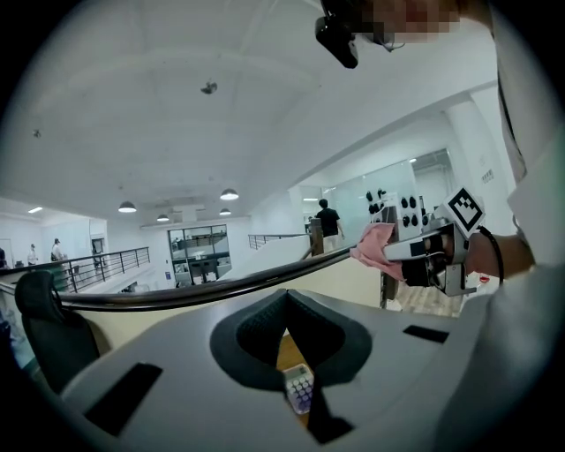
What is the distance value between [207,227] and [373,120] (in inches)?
254.40

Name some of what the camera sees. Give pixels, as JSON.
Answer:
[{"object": "calculator", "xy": [298, 388]}]

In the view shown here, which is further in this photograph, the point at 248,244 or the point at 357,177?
the point at 248,244

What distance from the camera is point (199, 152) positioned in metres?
2.99

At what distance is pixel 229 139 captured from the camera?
2.89 m

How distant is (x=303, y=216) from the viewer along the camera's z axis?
3.64 metres

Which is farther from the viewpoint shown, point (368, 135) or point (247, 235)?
point (247, 235)

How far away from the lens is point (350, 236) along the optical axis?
383.0 cm

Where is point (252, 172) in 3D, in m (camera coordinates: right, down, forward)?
(-1.193, -1.947, 4.726)

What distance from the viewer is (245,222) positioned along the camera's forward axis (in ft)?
18.36

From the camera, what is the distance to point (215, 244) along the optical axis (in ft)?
18.38

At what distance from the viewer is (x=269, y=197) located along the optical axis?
416.4 cm

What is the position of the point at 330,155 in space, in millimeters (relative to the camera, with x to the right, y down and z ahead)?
(725, -1069, 1874)

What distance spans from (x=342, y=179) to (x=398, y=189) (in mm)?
1726

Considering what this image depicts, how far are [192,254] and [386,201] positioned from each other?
748.4 cm

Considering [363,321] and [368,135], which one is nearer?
[363,321]

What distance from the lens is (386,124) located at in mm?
1053

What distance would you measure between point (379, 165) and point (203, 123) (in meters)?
4.29
